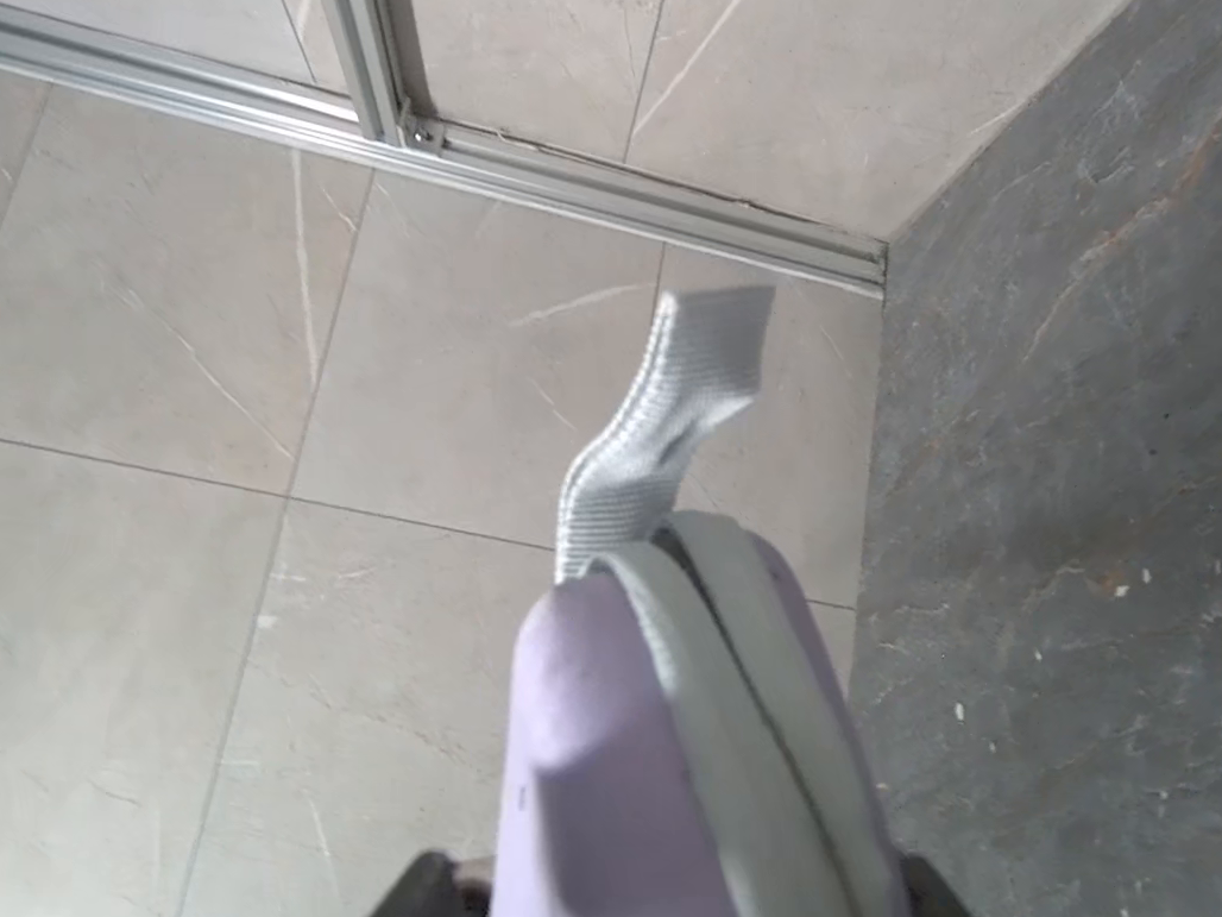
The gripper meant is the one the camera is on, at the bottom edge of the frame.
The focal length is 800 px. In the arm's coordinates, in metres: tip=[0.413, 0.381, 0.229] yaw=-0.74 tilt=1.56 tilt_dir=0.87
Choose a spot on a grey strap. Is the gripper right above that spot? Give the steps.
Grey strap: pixel (663, 409)
Spot straight below the gripper: right of the picture
Offset right in the picture ~ 0.048 m, ignoring height (the point only appears left of the landing spot because of the viewpoint)
Offset up in the picture ~ 0.018 m
Picture right, in the arm's axes = (cos(yaw), sin(yaw)) = (cos(-0.74), sin(-0.74)) = (0.738, -0.674)
Picture up, in the arm's axes = (-sin(yaw), cos(yaw)) = (0.674, 0.738)
Move = offset right * picture right + offset up * picture up = 0.048 * (0.738, -0.674) + 0.018 * (0.674, 0.738) = (0.048, -0.019) m
New position = tip + move = (0.413, 0.381) + (0.048, -0.019) = (0.461, 0.362) m
Distance to move = sqrt(0.048**2 + (-0.019)**2) = 0.052 m
Lined up (within 0.02 m)? 0.052 >= 0.02, so no
